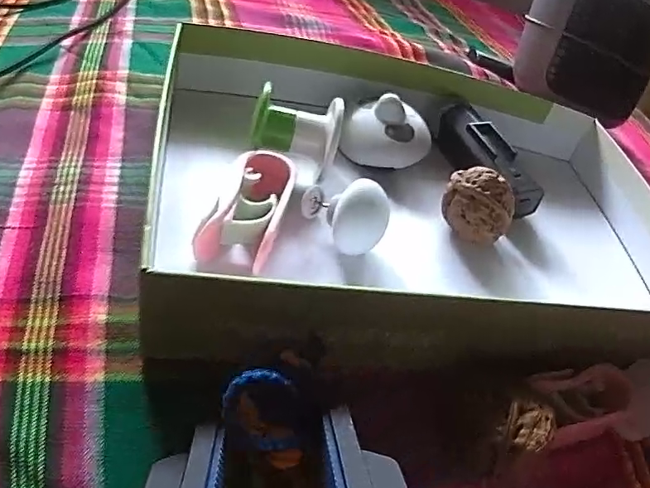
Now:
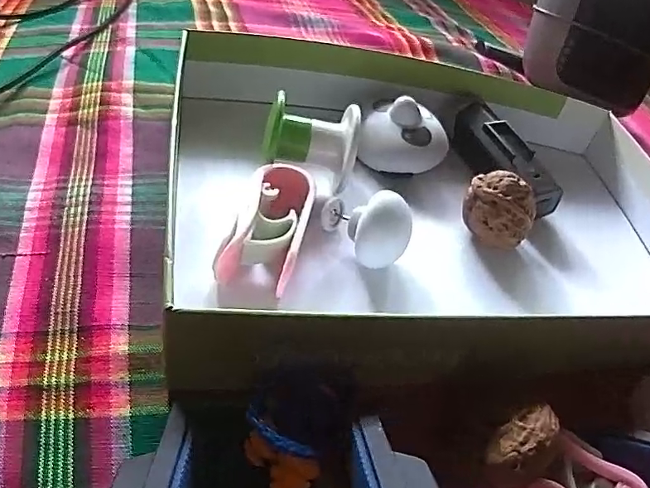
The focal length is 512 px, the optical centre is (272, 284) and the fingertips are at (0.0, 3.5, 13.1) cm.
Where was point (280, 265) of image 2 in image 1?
[257, 244]
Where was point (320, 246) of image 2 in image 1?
[299, 231]
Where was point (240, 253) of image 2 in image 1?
[220, 232]
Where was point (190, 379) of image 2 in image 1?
[164, 347]
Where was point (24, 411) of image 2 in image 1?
[2, 373]
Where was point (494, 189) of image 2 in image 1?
[473, 184]
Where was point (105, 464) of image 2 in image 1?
[77, 427]
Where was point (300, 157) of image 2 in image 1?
[284, 146]
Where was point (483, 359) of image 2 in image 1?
[457, 344]
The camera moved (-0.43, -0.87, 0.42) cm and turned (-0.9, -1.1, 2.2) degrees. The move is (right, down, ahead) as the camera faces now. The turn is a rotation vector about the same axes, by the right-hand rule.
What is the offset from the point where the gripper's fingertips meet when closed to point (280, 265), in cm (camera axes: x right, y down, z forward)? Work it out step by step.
Same point in image 1: (257, 244)
Lens distortion: small
With the camera's turn undone = (257, 244) rotated by (0.9, 1.1, -2.2) degrees = (265, 236)
Parallax in y = 236 - 265 = -29 px
Pixels from centre = 236 - 284 = -48 px
Depth = (focal length * move down - pixels from centre * move ahead) / parallax = (512 * (-0.87) - (-48) * 0.42) / (-29) = (-445.44 - (-20.16)) / (-29) = -425.28 / (-29) = 14.7 cm
Right of the camera = (x - centre x) * depth / focal length = (280 - 272) * 14.7 / 512 = 0.2 cm
Down from the camera = (y - centre y) * depth / focal length = (265 - 284) * 14.7 / 512 = -0.5 cm
From the fingertips = (right, down, depth) - fingertips = (0.2, -0.5, 14.7) - (0.0, 3.5, 13.1) = (0.2, -4.0, 1.6) cm
If I closed now, would that point be between the fingertips? no
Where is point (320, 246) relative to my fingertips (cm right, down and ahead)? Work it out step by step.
Same point in image 1: (299, 231)
Lens distortion: small
With the camera's turn undone = (299, 231) rotated by (0.9, 1.1, -2.2) degrees = (307, 222)
Parallax in y = 222 - 246 = -24 px
Pixels from centre = 222 - 284 = -62 px
Depth = (focal length * move down - pixels from centre * move ahead) / parallax = (512 * (-0.87) - (-62) * 0.42) / (-24) = (-445.44 - (-26.04)) / (-24) = -419.4 / (-24) = 17.5 cm
Right of the camera = (x - centre x) * depth / focal length = (320 - 272) * 17.5 / 512 = 1.6 cm
Down from the camera = (y - centre y) * depth / focal length = (246 - 284) * 17.5 / 512 = -1.3 cm
From the fingertips = (right, down, depth) - fingertips = (1.6, -1.3, 17.5) - (0.0, 3.5, 13.1) = (1.6, -4.8, 4.4) cm
If I closed now, would that point be between the fingertips? no
